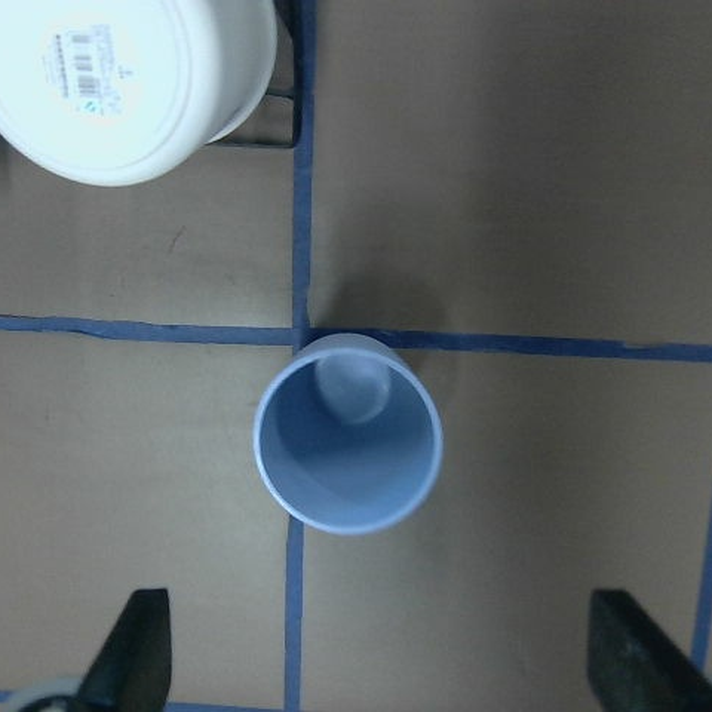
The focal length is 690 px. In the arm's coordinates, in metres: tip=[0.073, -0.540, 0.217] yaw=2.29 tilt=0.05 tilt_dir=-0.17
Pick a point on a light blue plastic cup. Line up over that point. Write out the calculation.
Light blue plastic cup: at (347, 450)
Where the gripper would land: (361, 403)
Offset right in the picture ≈ -0.008 m
Offset up in the picture ≈ -0.021 m
Picture right, in the arm's axes = (cos(yaw), sin(yaw)) = (cos(2.29), sin(2.29)) = (-0.659, 0.752)
Picture up, in the arm's axes = (-sin(yaw), cos(yaw)) = (-0.752, -0.659)
Move = offset right * picture right + offset up * picture up = -0.008 * (-0.659, 0.752) + (-0.021) * (-0.752, -0.659) = (0.021, 0.008) m
New position = tip + move = (0.073, -0.540) + (0.021, 0.008) = (0.094, -0.532) m
Length of the move = sqrt(0.021^2 + 0.008^2) = 0.022 m
Lined up before moving (within 0.02 m)? 0.022 >= 0.02, so no
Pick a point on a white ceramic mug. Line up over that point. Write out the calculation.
White ceramic mug: at (111, 82)
Where the gripper would land: (361, 403)
Offset right in the picture ≈ -0.077 m
Offset up in the picture ≈ 0.135 m
Picture right, in the arm's axes = (cos(yaw), sin(yaw)) = (cos(2.29), sin(2.29)) = (-0.659, 0.752)
Picture up, in the arm's axes = (-sin(yaw), cos(yaw)) = (-0.752, -0.659)
Move = offset right * picture right + offset up * picture up = -0.077 * (-0.659, 0.752) + 0.135 * (-0.752, -0.659) = (-0.051, -0.147) m
New position = tip + move = (0.073, -0.540) + (-0.051, -0.147) = (0.022, -0.687) m
Length of the move = sqrt((-0.051)^2 + (-0.147)^2) = 0.156 m
Lined up before moving (within 0.02 m)? 0.156 >= 0.02, so no
